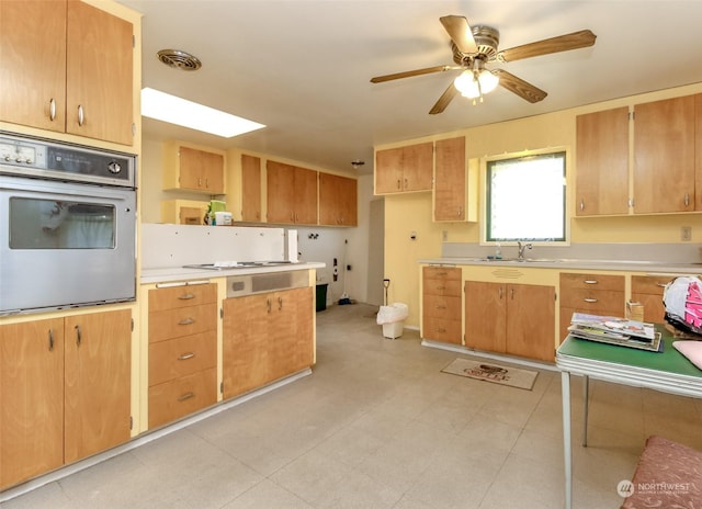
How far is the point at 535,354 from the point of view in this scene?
3275 mm

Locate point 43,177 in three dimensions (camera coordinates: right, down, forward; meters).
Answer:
(-1.43, -0.36, 1.63)

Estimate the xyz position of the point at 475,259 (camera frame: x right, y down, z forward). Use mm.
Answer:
(1400, 55, 3926)

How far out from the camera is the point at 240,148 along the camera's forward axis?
4.84 meters

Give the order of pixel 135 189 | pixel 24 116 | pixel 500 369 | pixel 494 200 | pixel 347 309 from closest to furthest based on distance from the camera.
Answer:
pixel 24 116
pixel 135 189
pixel 500 369
pixel 494 200
pixel 347 309

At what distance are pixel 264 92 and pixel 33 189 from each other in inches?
78.0

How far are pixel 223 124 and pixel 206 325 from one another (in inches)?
105

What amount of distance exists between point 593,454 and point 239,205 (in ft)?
14.5

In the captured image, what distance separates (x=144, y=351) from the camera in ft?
6.52

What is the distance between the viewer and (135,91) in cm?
195

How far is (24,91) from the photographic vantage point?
5.19 ft

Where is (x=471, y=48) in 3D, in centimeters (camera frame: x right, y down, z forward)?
(67, -114, 194)

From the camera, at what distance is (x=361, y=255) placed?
22.4 ft

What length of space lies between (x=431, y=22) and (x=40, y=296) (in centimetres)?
254

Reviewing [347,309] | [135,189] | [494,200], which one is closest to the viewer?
[135,189]

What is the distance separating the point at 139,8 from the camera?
6.43ft

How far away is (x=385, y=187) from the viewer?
461 cm

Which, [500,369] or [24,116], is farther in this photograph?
[500,369]

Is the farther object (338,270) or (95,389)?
(338,270)

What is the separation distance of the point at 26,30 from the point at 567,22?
9.32ft

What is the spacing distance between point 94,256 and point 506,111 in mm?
3628

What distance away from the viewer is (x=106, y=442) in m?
1.83
